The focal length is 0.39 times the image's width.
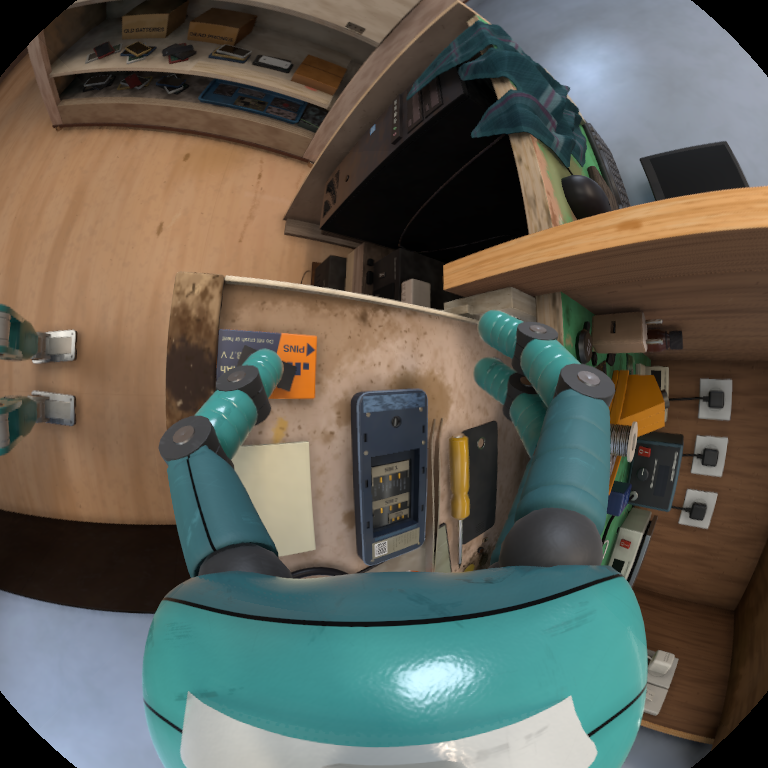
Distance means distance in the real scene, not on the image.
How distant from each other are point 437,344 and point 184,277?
0.166m

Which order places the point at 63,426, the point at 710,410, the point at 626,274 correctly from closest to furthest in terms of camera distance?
the point at 626,274
the point at 710,410
the point at 63,426

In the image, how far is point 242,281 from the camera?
0.434ft

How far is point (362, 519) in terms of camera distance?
166 mm

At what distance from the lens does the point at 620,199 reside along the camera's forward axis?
32.7 cm

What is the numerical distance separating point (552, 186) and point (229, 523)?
0.304 metres

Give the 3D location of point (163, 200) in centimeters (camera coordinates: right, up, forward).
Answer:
(-76.8, 63.9, 68.8)

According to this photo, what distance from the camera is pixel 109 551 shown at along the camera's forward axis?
0.487 meters

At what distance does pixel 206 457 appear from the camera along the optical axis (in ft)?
0.225

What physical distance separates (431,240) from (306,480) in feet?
2.608

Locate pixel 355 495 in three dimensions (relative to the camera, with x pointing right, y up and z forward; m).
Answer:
(-0.017, -0.068, 0.171)

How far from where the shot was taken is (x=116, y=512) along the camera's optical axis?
63.9 centimetres

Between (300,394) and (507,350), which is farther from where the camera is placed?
(300,394)

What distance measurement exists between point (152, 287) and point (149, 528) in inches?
31.09

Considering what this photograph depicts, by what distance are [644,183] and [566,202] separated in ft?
2.142

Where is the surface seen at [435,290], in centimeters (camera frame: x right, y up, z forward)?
(13.9, 25.2, 76.6)

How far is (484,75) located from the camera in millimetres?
193

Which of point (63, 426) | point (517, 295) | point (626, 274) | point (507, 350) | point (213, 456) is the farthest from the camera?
point (63, 426)

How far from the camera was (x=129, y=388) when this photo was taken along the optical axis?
68.9 centimetres

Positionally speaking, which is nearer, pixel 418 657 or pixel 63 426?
pixel 418 657

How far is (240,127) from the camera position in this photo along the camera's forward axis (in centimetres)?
70.6

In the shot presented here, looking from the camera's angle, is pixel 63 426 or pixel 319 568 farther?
pixel 63 426

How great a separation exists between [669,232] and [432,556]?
0.252 m
